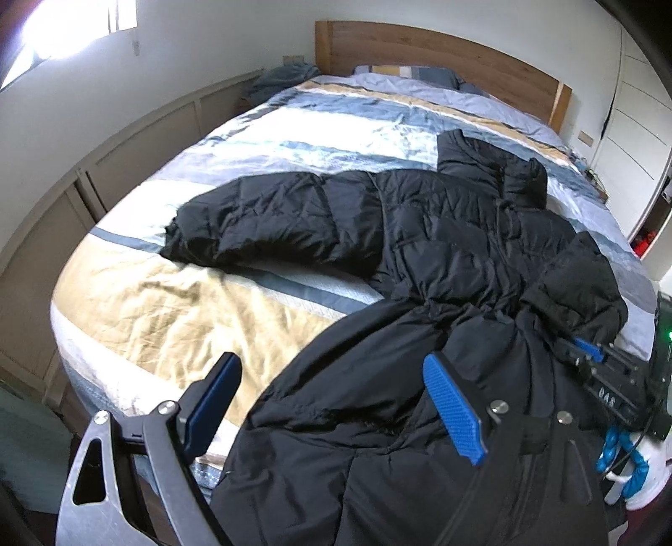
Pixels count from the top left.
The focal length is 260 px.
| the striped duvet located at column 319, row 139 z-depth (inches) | 24 |
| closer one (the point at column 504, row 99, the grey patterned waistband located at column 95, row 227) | Grey patterned waistband not found. |
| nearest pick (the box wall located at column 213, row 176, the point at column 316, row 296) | Not in the image. |
